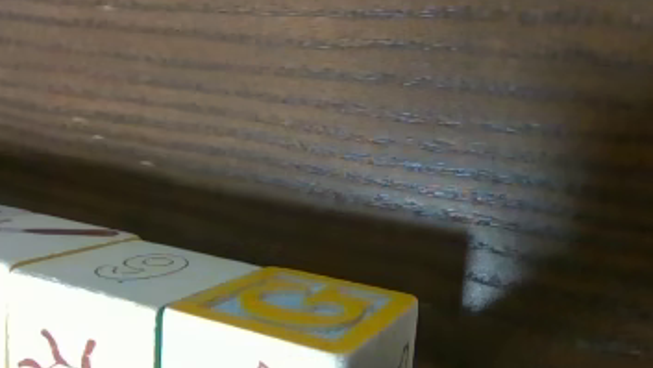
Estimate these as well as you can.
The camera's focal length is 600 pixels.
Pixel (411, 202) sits 0.10m from the camera.
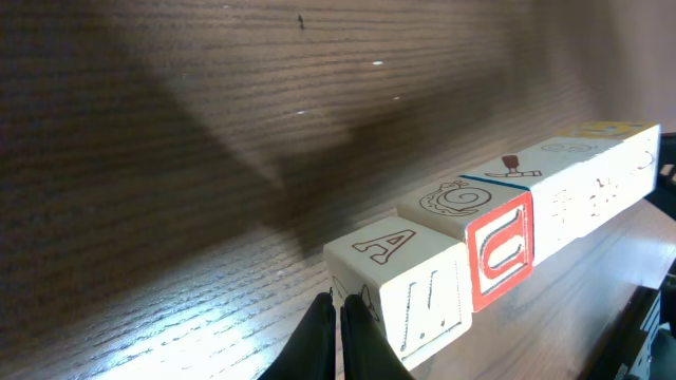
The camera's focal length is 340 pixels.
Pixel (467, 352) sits 0.22m from the camera.
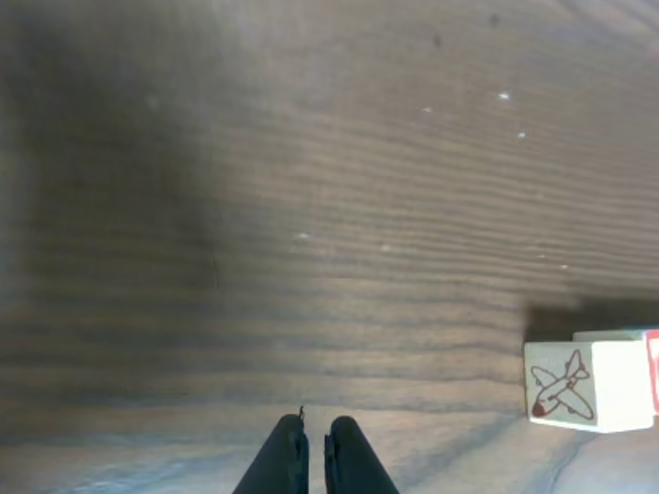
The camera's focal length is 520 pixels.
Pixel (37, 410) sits 0.12m from the camera.
